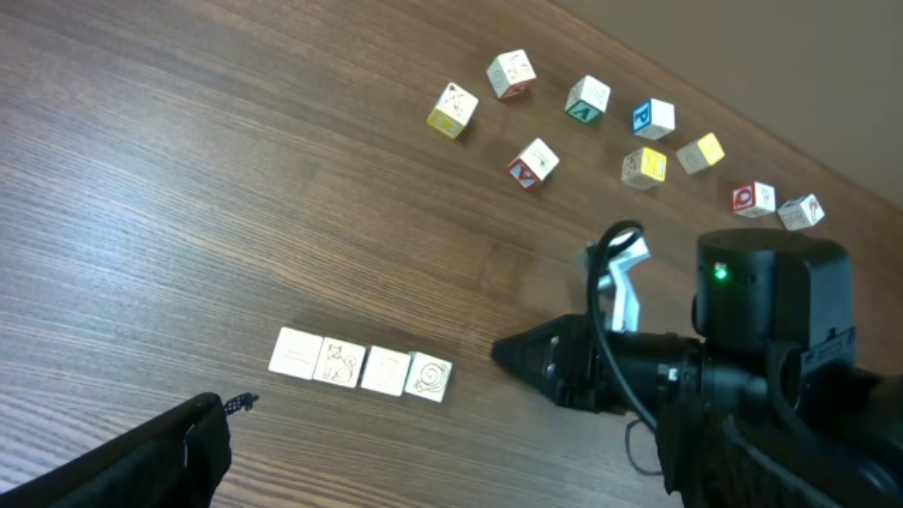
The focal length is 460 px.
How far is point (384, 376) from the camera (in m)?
0.329
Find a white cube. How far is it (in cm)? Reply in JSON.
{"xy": [800, 212], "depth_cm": 52.7}
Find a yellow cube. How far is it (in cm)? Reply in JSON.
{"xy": [644, 162], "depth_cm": 45.2}
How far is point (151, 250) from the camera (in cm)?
32.0
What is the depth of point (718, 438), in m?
0.079
